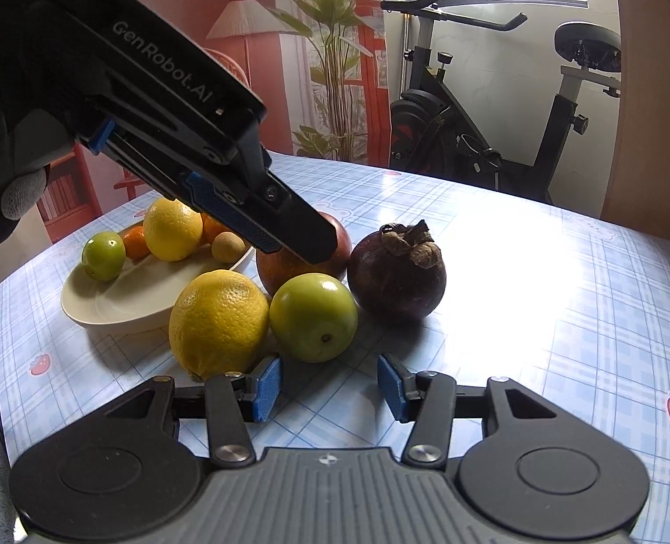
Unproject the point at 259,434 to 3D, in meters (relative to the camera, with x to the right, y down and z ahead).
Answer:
(-0.039, 0.085, 0.155)

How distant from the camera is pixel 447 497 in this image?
1.75 inches

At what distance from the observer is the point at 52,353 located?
0.19 m

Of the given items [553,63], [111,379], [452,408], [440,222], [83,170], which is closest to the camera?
[452,408]

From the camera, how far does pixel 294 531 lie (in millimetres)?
38

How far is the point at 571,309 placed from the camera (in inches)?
9.07

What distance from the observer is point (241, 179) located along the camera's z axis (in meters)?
0.13

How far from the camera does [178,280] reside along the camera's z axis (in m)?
0.26

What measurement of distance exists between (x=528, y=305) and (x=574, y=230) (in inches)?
8.17

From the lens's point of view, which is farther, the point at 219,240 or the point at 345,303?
the point at 219,240

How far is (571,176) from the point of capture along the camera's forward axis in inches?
35.26

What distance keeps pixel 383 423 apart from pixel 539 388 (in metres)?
0.11

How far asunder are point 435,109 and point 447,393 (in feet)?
3.92

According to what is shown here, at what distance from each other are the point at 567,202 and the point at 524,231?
0.90 meters

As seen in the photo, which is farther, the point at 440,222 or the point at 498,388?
the point at 440,222

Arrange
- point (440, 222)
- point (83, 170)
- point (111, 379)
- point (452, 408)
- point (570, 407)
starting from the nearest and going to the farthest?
point (452, 408), point (570, 407), point (111, 379), point (440, 222), point (83, 170)

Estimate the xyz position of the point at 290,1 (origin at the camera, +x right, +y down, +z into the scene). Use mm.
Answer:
(-129, -843, 763)

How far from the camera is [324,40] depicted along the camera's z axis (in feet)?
2.90

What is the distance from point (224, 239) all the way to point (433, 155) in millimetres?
1077

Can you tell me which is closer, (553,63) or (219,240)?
(219,240)

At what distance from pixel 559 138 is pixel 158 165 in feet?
3.11

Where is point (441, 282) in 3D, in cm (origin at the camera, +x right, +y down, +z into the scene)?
(6.5, 0.6, 19.3)

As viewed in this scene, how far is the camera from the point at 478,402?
8.8 centimetres
